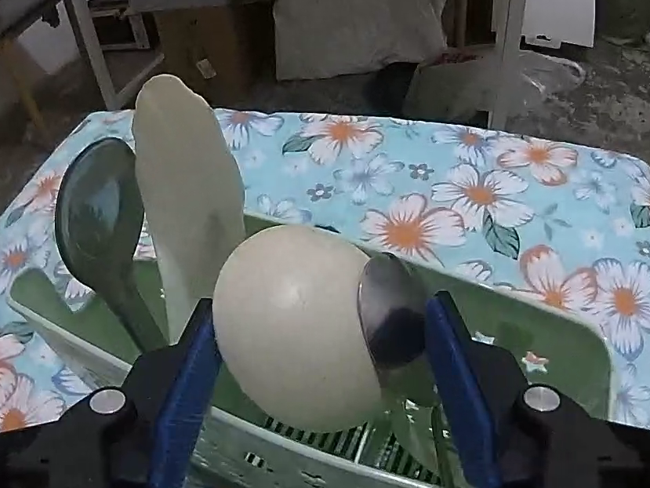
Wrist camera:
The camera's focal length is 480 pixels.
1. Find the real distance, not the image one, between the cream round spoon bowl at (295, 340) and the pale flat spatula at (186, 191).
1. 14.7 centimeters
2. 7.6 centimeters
2. 7.6 centimeters
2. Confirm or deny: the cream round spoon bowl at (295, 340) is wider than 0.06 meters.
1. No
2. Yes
1. No
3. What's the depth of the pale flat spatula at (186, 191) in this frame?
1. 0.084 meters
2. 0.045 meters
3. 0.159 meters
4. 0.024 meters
3. 0.159 meters
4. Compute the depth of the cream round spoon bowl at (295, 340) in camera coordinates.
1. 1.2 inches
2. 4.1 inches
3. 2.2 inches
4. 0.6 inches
2. 4.1 inches
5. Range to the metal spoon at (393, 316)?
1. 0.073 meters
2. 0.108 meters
2. 0.108 meters
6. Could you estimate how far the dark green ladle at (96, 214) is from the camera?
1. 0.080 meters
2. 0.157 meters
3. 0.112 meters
2. 0.157 meters
